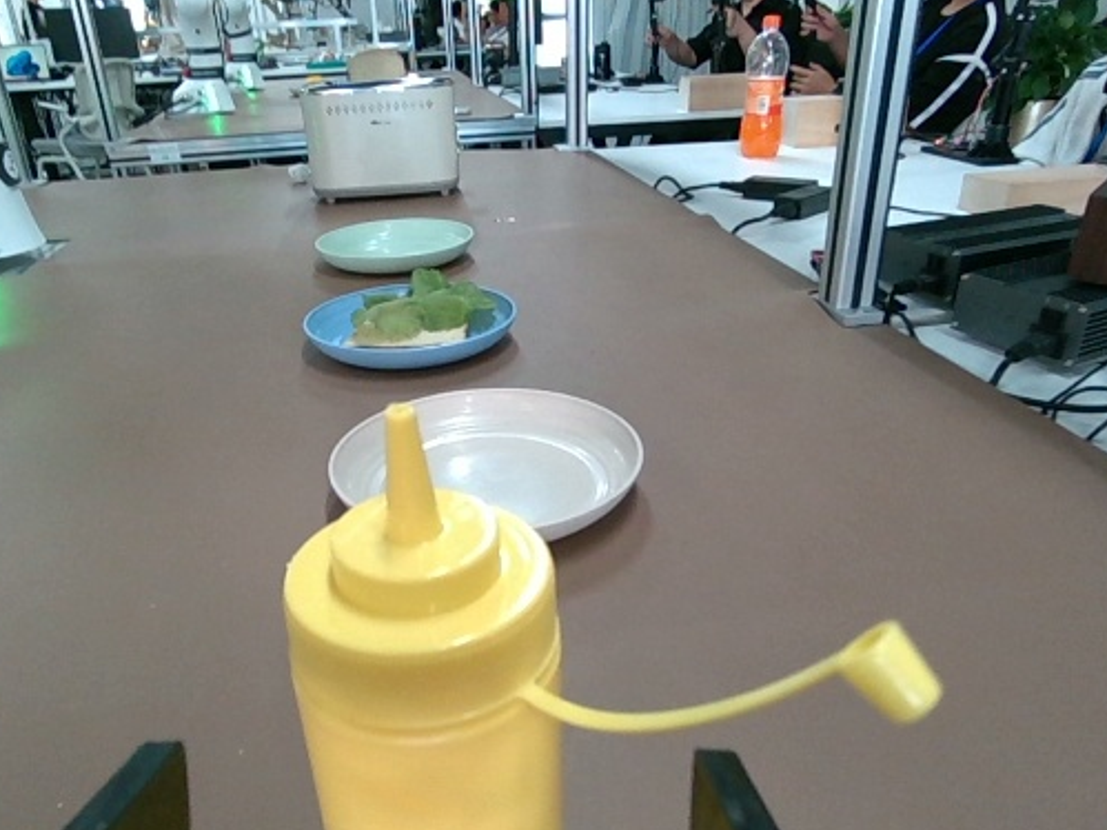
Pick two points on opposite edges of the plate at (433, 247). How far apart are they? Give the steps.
Actual span ~ 19.1 cm
Edges: (316, 245), (466, 245)
Span in the image = 466 - 316 = 150 px
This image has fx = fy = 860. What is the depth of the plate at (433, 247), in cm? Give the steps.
Distance from the camera = focal length * actual span / span in the image = 860 * 19.1 / 150 = 109.5 cm
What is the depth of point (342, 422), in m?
0.656
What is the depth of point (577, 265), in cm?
102.7
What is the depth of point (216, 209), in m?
1.435
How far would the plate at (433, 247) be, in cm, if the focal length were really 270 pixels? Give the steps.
Distance from the camera = focal length * actual span / span in the image = 270 * 19.1 / 150 = 34.4 cm
